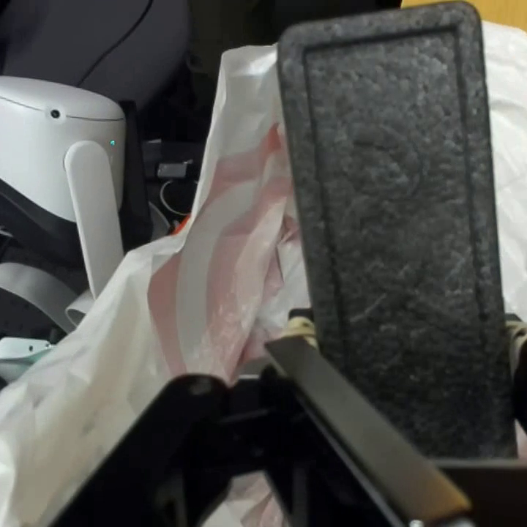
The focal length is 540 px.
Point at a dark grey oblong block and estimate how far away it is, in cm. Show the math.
Pixel: (388, 176)
Edges: (303, 245), (496, 228)
Size in pixels = sqrt((496 - 303)^2 + (245 - 228)^2) = 194 px
True size: about 5.1 cm
Depth = focal length * true size / size in pixels = 540 * 5.1 / 194 = 14.2 cm
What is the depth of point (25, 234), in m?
0.37
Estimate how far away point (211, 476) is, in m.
0.11
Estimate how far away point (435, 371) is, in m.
0.15
